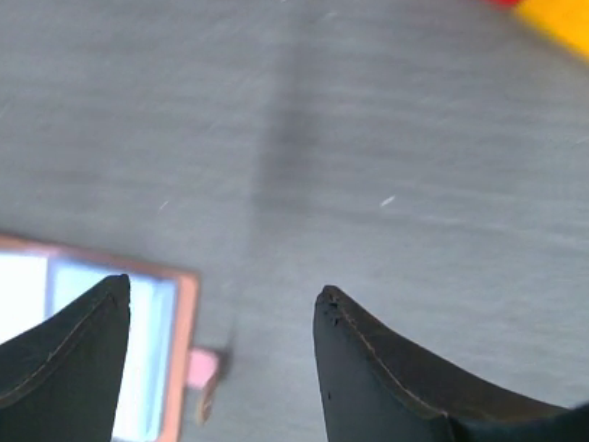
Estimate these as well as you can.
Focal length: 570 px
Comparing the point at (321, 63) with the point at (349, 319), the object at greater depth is the point at (321, 63).
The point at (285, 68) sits 272mm from the camera.
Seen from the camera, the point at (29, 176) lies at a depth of 297mm.
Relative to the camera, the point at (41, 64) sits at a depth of 286mm.
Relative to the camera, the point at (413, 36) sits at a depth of 263mm.
